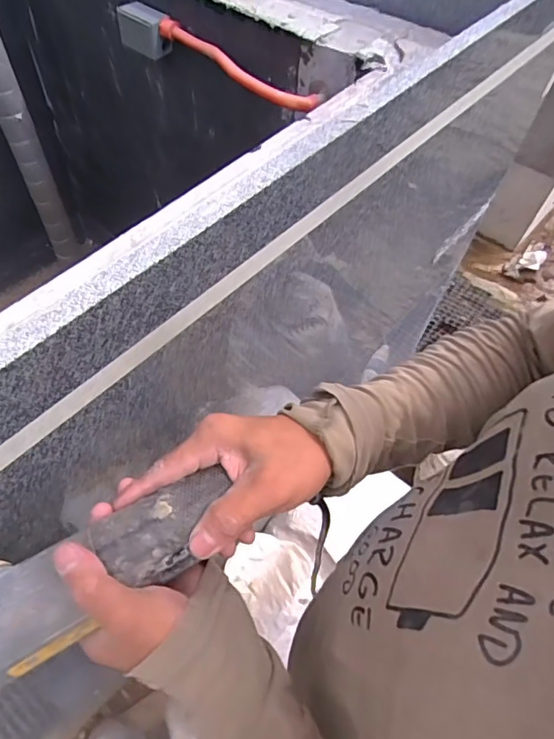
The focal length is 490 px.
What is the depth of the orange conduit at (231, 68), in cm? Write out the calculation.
Edge pixels: (158, 28), (315, 109)
Physical span ≈ 31.6 cm
Span in the image = √((315 - 158)² + (109 - 28)²) = 177 px
Depth = focal length × physical span / span in the image = 490 × 31.6 / 177 = 87.5 cm
